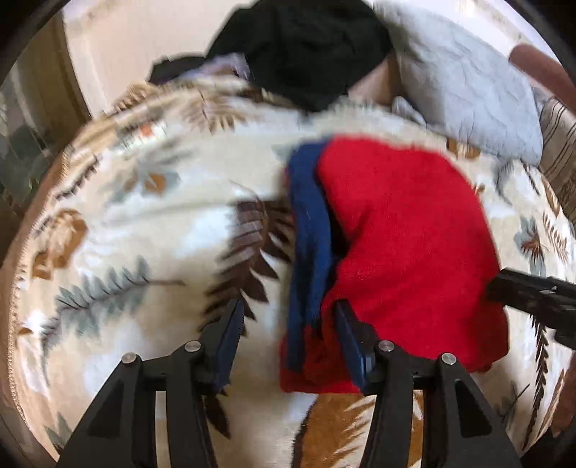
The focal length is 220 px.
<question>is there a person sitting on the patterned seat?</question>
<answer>no, nobody is sitting there.</answer>
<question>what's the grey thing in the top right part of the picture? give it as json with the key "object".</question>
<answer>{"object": "cushion"}</answer>
<question>Is the point at (289, 109) or is the point at (189, 368) the farther one from the camera? Answer in a sentence.</question>
<answer>Of the point at (289, 109) and the point at (189, 368), the one farther from the camera is the point at (289, 109).</answer>
<question>Answer this for the image: the point at (248, 307) closer to the camera than the cream blanket near (151, 223)? Return a boolean.</question>
<answer>True</answer>
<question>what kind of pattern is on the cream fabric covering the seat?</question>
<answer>leaves and pinecones</answer>
